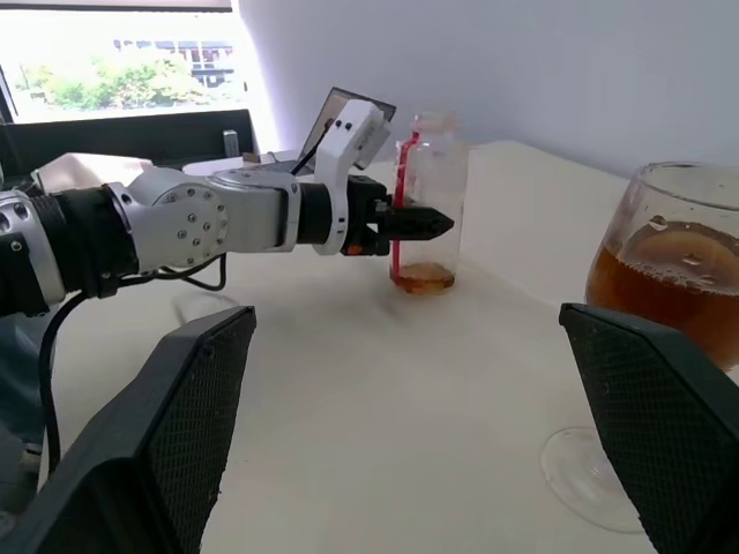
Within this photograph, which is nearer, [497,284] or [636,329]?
[636,329]

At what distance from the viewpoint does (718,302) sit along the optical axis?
0.564ft

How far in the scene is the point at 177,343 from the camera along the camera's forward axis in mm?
75

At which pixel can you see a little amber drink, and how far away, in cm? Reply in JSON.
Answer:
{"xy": [424, 277], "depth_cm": 40.7}

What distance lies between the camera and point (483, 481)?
253mm

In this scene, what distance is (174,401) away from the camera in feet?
0.21

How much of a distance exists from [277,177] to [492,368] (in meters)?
0.21

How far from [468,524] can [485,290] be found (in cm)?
22.7

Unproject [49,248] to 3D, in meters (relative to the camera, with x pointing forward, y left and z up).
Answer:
(0.248, 0.172, 0.015)

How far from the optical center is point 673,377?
67 mm

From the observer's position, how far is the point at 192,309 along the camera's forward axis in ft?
1.30

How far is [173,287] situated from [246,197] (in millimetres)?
163

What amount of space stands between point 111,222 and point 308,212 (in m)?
0.13

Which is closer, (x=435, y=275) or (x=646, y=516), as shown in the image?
(x=646, y=516)

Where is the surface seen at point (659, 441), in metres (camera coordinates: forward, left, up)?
(0.070, -0.046, -0.025)

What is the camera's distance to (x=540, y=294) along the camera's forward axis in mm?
413

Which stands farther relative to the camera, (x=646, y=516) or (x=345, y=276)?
(x=345, y=276)

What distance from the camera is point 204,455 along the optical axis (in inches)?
2.85
